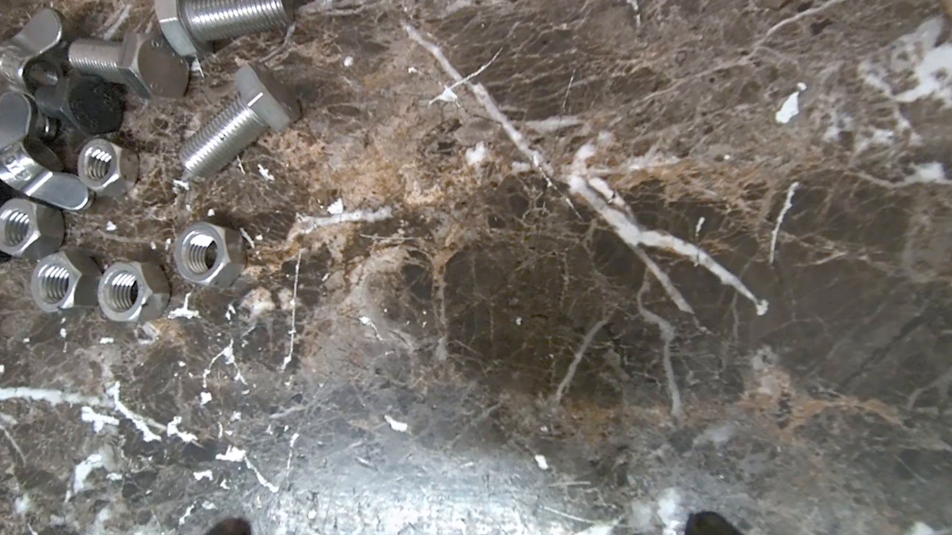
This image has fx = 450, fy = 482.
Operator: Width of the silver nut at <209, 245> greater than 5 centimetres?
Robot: no
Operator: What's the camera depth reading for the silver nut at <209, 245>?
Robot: 19.4 centimetres
